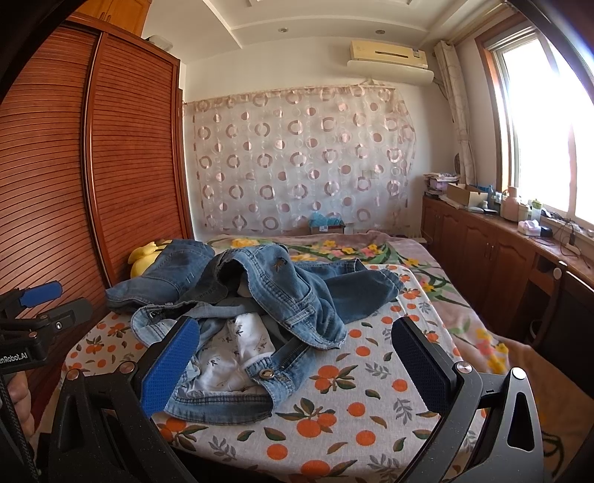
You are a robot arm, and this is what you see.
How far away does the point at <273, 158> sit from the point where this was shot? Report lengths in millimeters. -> 1940 millimeters
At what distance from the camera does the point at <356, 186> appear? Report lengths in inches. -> 76.1 inches
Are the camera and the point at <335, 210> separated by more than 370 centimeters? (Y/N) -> N
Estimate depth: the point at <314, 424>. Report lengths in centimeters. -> 13.6 centimeters
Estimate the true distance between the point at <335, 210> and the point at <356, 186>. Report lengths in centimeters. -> 29.0 centimeters
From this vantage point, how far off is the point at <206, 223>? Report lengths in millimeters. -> 2202 millimeters
